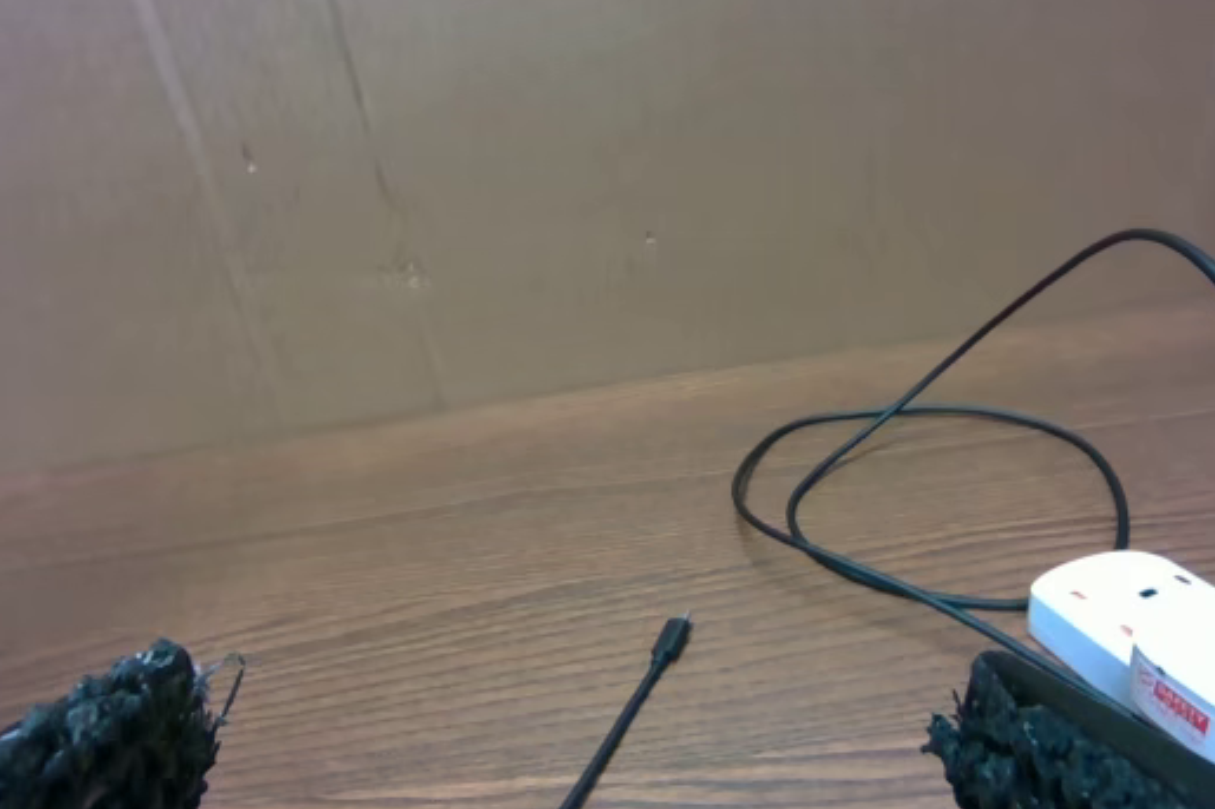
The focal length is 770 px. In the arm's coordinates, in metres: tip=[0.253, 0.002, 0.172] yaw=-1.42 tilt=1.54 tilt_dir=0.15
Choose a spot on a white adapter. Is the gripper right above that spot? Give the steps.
White adapter: pixel (1192, 649)
Where the gripper would land: below the image
Error right in the image ≈ 0.171 m
Error up in the image ≈ 0.116 m
Image right, in the arm's axes = (cos(yaw), sin(yaw)) = (cos(-1.42), sin(-1.42)) = (0.150, -0.989)
Image up, in the arm's axes = (-sin(yaw), cos(yaw)) = (0.989, 0.150)
Move = error right × image right + error up × image up = 0.171 × (0.150, -0.989) + 0.116 × (0.989, 0.150) = (0.140, -0.152) m
Goal = tip + move = (0.253, 0.002) + (0.140, -0.152) = (0.393, -0.150) m
Length of the move = √(0.140² + (-0.152)²) = 0.207 m
Lined up (within 0.02 m)? 0.207 ≥ 0.02, so no
